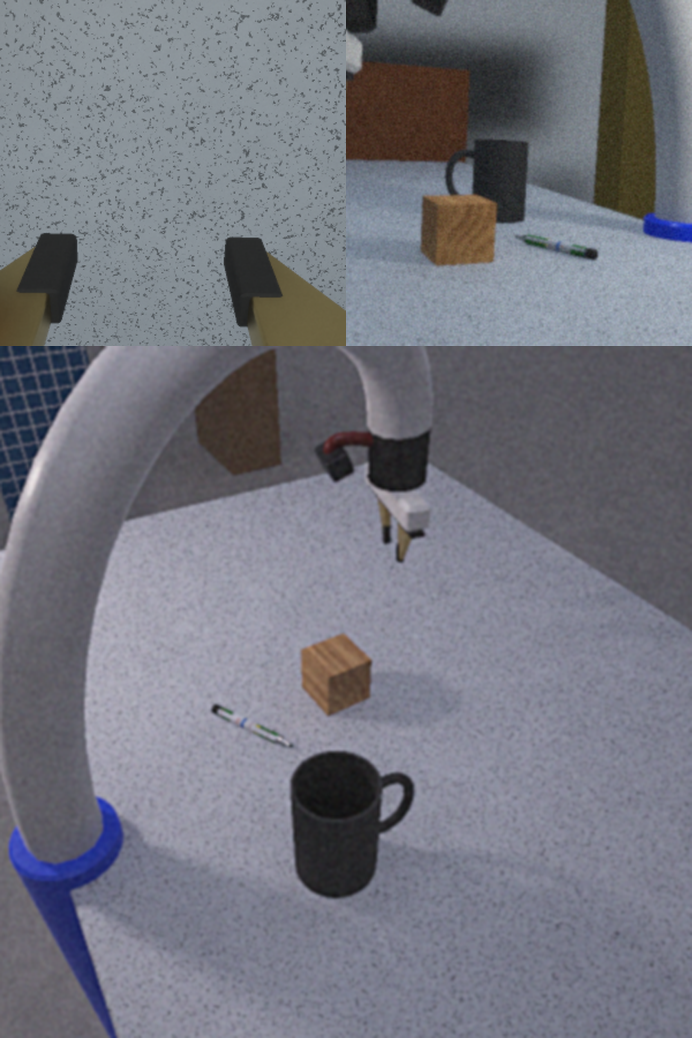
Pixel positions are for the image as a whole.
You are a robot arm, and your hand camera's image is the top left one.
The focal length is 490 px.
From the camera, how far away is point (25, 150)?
0.22m

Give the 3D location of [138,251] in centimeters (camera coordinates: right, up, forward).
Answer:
(-1.6, -3.8, 23.7)

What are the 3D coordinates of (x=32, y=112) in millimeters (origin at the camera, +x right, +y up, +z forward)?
(-60, 26, 209)

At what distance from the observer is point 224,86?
20.5 centimetres

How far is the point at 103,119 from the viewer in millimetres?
210

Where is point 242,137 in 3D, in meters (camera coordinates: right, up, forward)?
(0.030, 0.015, 0.214)

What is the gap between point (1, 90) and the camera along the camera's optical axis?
0.674 feet

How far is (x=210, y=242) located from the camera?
0.23 m

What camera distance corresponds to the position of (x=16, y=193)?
0.736 feet

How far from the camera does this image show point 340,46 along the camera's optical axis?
19.9 centimetres

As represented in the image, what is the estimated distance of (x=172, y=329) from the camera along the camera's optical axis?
0.838 feet

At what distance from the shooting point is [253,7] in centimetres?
19.3
